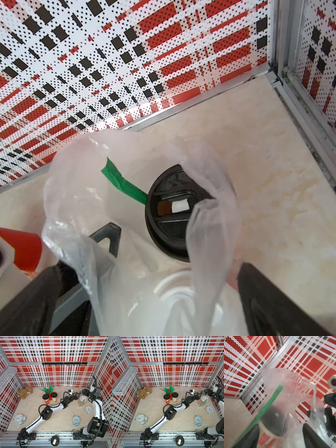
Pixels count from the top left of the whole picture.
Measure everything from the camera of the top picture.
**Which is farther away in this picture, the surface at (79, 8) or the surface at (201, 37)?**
the surface at (201, 37)

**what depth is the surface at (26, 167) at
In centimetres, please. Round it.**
~64 centimeters

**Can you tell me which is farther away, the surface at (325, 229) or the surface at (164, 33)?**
the surface at (164, 33)

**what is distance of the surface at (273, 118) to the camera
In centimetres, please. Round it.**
~39 centimeters

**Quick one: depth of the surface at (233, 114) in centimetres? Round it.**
~42 centimeters

